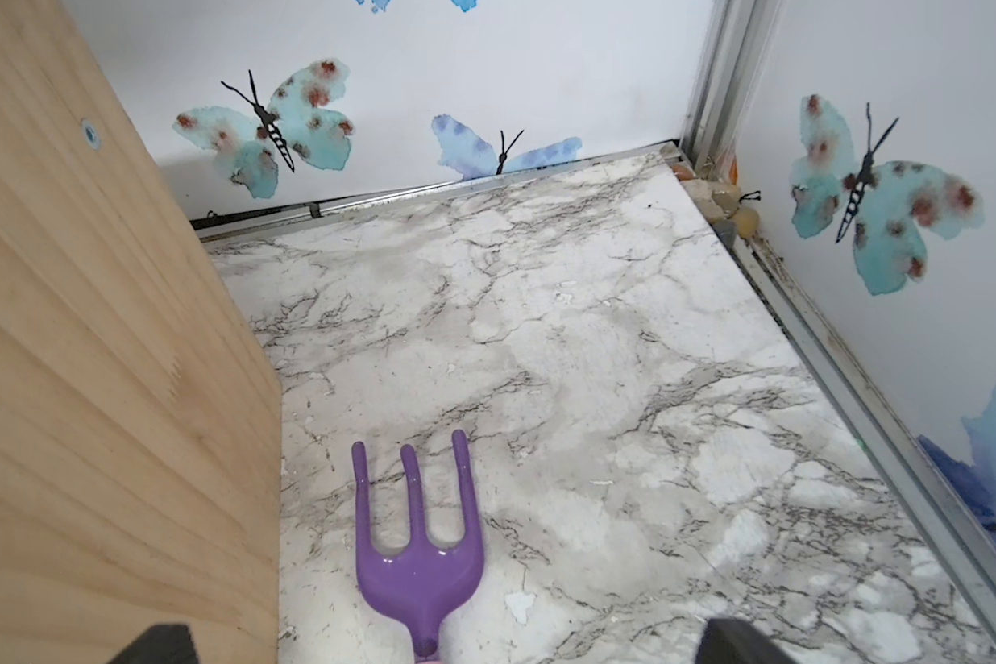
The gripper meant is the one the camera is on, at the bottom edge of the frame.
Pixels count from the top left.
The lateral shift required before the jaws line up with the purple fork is 1.5 centimeters left.
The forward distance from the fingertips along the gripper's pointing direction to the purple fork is 14.3 centimeters.
